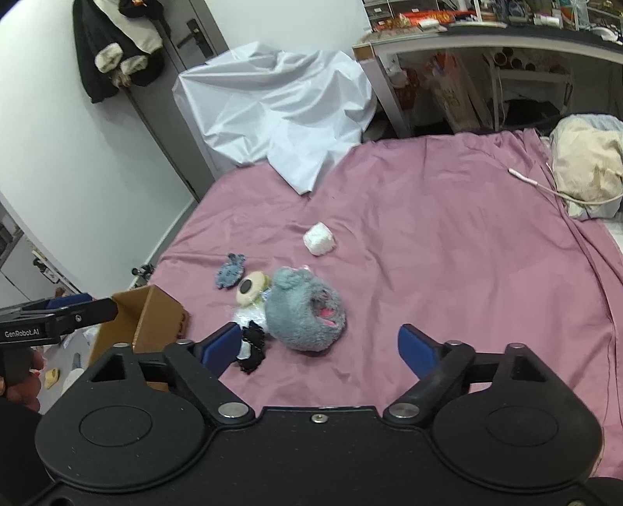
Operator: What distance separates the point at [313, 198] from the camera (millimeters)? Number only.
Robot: 542
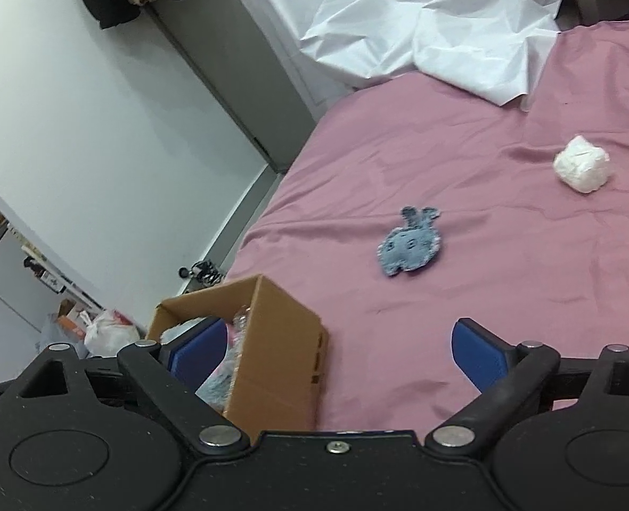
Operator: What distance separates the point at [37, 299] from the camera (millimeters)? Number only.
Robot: 1956
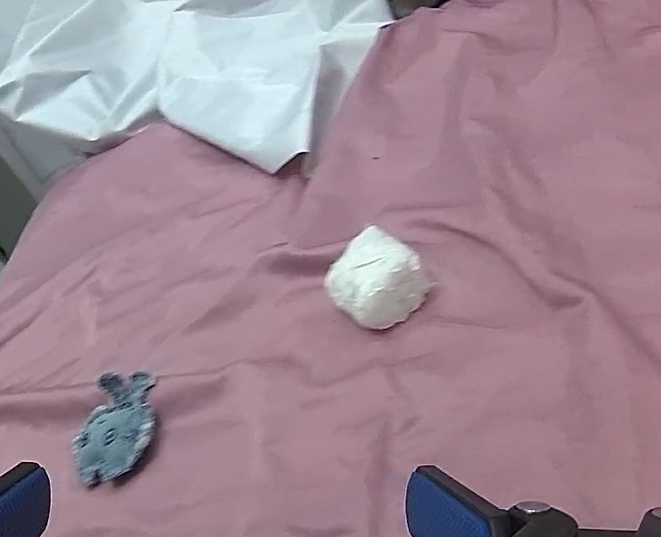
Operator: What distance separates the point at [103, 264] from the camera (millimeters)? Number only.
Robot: 482
